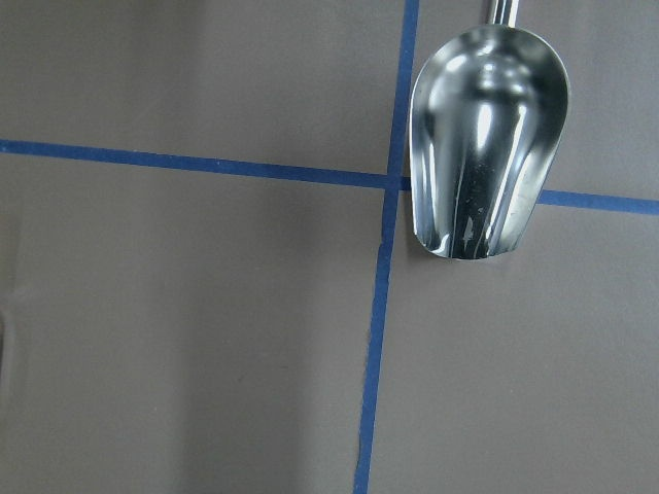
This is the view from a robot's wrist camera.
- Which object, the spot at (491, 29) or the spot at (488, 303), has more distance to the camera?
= spot at (488, 303)
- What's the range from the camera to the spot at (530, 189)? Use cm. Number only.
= 30.6
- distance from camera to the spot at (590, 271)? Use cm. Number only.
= 33.2
